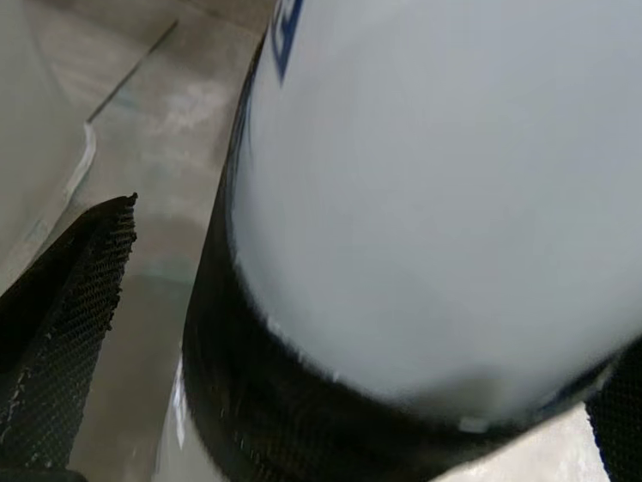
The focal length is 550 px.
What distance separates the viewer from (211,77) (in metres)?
0.347

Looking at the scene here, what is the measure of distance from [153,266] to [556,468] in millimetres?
203

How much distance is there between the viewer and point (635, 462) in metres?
0.086

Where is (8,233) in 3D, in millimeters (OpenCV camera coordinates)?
(-130, -3, 219)

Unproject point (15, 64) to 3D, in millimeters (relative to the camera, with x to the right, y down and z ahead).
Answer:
(-113, -65, 194)

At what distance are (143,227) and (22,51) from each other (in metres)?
0.092

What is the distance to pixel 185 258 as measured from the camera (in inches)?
10.04

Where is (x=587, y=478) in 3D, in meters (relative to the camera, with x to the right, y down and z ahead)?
(0.119, 0.106, 0.253)

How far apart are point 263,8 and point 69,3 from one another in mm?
128

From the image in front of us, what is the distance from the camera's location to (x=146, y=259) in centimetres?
24.8

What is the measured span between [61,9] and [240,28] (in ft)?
0.389

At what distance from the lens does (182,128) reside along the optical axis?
311mm

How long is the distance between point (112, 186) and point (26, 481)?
231 millimetres

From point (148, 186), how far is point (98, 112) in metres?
0.062

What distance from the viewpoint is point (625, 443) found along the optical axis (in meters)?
0.088

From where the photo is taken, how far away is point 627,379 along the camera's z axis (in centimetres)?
9.0

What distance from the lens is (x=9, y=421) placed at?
67mm

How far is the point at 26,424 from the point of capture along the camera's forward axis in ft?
0.232
